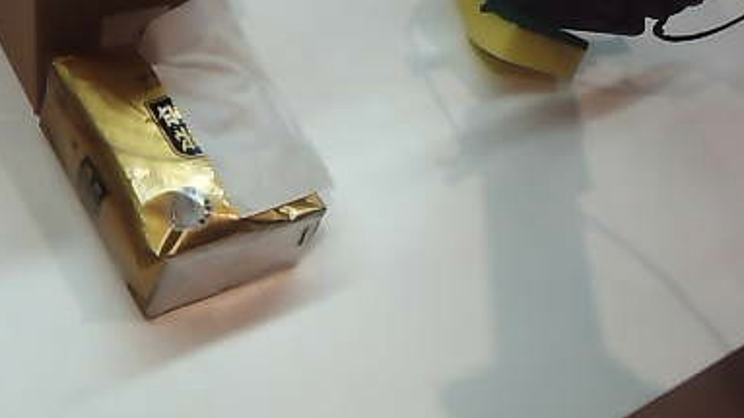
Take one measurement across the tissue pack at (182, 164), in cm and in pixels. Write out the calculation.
True span ≈ 13.8 cm
Edges: (120, 51), (245, 280)
Apparent span = √((245 - 120)² + (280 - 51)²) = 261 px
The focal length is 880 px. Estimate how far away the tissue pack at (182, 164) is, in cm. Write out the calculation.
Distance = focal length × true span / apparent span = 880 × 13.8 / 261 = 46.5 cm
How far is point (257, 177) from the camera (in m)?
0.454
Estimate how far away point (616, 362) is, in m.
0.529
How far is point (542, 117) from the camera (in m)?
0.619
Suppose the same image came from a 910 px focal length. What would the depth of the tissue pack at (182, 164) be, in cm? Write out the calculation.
Distance = focal length × true span / apparent span = 910 × 13.8 / 261 = 48.1 cm
